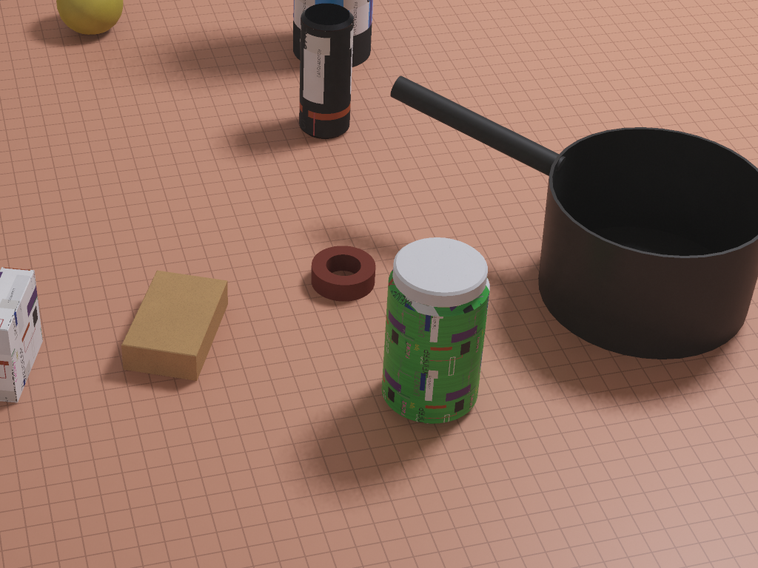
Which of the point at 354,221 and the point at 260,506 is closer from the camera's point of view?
the point at 260,506

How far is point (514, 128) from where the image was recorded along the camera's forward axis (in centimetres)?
165.4

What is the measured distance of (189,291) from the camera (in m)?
1.370

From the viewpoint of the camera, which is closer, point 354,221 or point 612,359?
point 612,359

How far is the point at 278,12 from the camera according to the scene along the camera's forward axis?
1827 mm

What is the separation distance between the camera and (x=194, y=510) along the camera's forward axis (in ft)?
3.957

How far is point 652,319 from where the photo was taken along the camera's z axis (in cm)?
134.2

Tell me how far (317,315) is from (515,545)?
311 millimetres

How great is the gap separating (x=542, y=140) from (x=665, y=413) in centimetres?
41.9

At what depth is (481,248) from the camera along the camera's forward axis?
58.52 inches

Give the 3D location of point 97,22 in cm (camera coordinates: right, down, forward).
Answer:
(-31.3, -29.1, 173.4)

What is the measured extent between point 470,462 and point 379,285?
0.237 metres

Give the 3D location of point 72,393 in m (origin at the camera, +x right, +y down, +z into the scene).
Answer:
(-0.256, 0.092, 1.303)

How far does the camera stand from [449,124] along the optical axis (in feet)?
4.705

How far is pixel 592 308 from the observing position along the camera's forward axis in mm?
1360

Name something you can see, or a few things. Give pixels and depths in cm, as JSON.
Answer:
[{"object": "box", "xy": [175, 325], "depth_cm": 133.3}, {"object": "pot", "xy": [640, 212], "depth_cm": 150.7}]

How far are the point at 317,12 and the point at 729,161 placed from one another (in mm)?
433

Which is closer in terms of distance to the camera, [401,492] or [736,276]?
[401,492]
